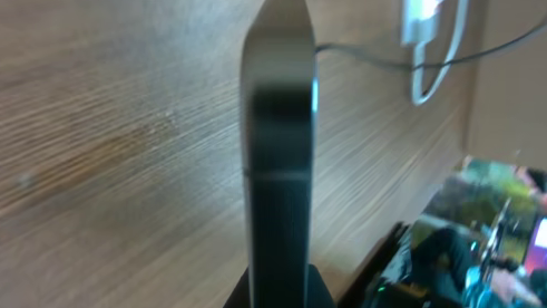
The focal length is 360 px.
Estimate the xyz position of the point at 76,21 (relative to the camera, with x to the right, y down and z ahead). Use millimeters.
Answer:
(-94, -63, 173)

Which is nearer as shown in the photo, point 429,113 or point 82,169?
point 82,169

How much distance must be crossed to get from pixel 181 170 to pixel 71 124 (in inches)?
2.93

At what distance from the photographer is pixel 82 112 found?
18.5cm

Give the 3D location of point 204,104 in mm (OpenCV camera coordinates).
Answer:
(-46, -33, 241)

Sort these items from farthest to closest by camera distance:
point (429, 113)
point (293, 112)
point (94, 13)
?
1. point (429, 113)
2. point (94, 13)
3. point (293, 112)

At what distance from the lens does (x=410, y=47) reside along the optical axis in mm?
469

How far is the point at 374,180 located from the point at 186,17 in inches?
13.75

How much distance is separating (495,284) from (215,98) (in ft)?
6.79

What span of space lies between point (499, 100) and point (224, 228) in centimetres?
72.6

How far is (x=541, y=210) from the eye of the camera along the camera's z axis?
2.01 meters

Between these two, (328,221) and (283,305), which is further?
(328,221)

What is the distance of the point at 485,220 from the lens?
204.4 centimetres

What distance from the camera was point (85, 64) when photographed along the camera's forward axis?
18.1 centimetres

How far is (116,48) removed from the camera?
0.19 m

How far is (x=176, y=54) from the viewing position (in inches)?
8.54

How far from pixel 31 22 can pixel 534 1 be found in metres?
0.80

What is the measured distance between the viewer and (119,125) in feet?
0.66

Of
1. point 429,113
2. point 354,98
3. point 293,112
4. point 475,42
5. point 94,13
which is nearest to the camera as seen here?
point 293,112

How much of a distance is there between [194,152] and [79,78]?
0.09m

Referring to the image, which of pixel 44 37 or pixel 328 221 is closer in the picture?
pixel 44 37

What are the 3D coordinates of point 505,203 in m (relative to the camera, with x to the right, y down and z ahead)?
(1.345, 0.288, 2.037)

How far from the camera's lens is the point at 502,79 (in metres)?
0.73
